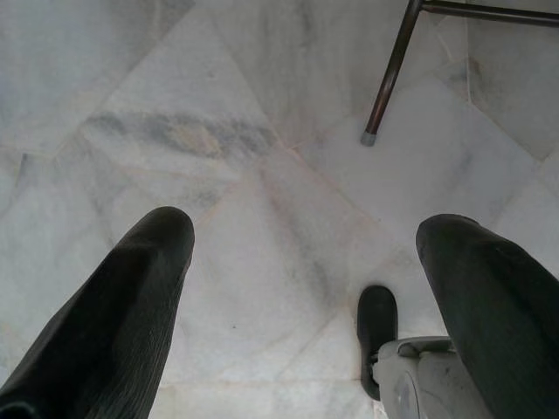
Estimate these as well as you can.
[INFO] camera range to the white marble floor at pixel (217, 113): 693mm
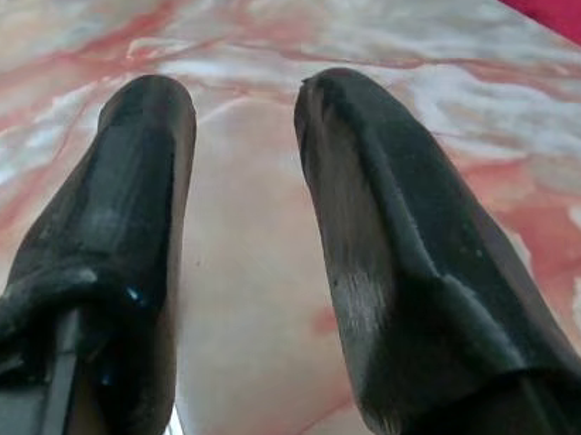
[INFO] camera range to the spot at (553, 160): 278mm
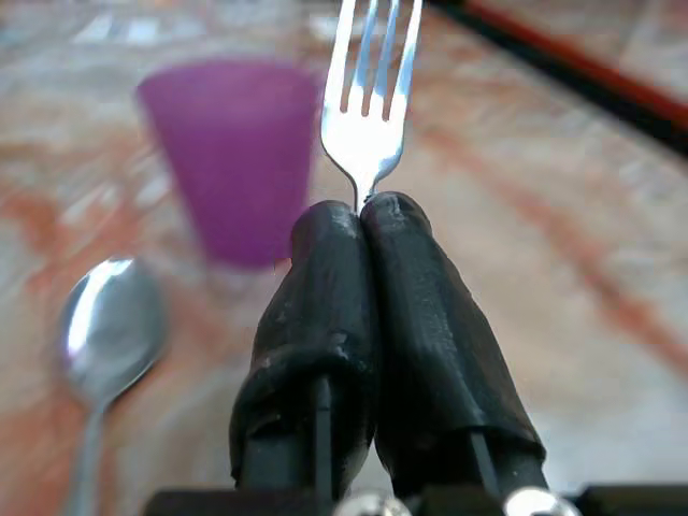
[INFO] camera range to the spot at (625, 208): 273mm
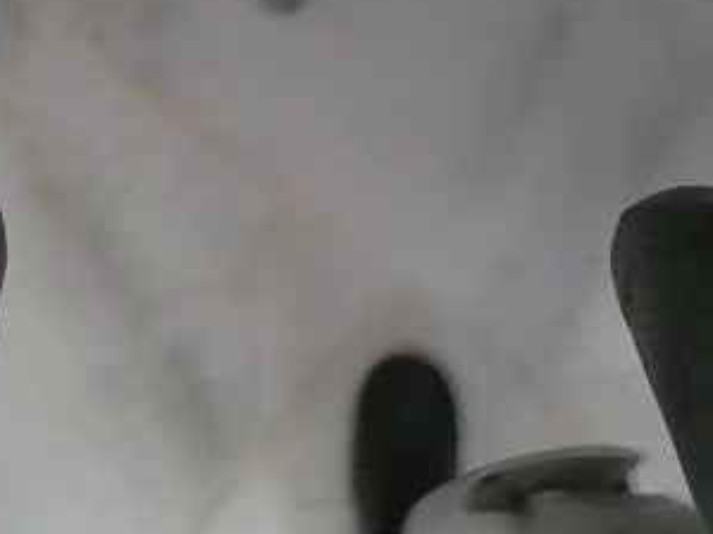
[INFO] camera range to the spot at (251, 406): 644mm
